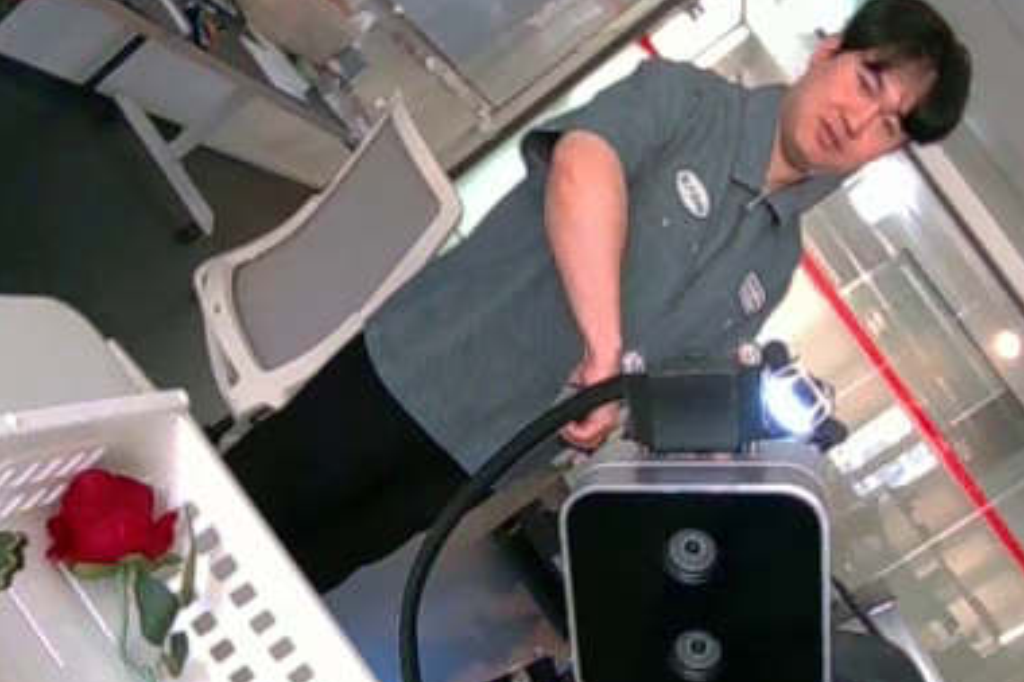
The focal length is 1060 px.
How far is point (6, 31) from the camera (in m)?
2.793
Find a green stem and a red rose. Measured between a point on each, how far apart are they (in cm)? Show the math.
Green stem: pixel (128, 578), depth ~ 74.6 cm
Red rose: pixel (95, 513), depth ~ 73.2 cm
Offset across the image ~ 5.0 cm
Depth offset = 74.6 - 73.2 = 1.4 cm
Total distance = sqrt(offset across the image**2 + depth offset**2) = sqrt(5.0**2 + 1.4**2) = 5.2 cm
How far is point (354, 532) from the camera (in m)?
1.545
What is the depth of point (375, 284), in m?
1.928
